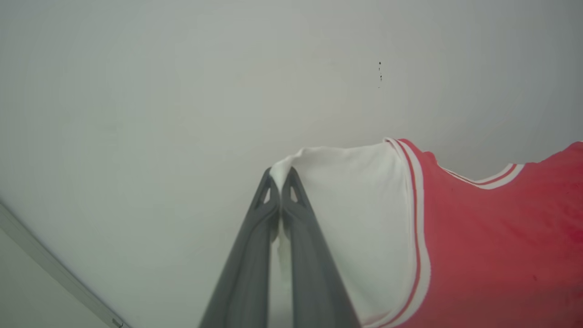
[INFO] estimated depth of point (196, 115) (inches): 13
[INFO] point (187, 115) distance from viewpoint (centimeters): 32
